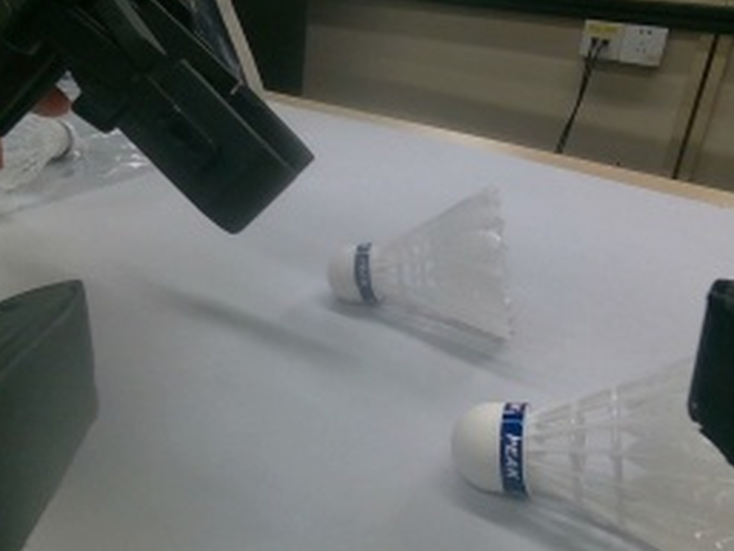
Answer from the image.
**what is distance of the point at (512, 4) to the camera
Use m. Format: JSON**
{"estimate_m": 1.428}

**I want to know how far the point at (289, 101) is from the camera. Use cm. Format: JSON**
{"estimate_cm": 60.0}

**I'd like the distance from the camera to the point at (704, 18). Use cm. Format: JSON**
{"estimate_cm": 124.3}

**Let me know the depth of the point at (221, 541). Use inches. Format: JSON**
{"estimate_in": 6.7}

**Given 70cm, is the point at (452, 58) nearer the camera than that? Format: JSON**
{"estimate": false}

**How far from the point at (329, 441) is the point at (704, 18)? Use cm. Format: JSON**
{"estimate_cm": 136.1}

